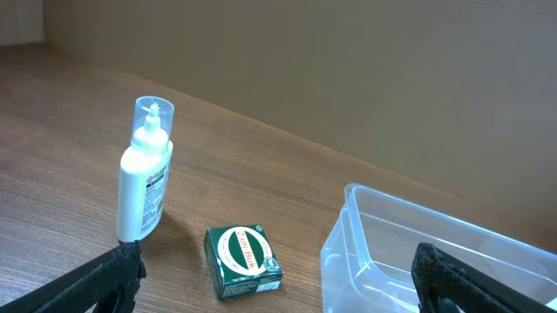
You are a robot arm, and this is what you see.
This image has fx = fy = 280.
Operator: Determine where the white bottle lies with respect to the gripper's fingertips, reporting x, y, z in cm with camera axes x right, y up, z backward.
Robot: (-10.7, 3.3, -13.4)
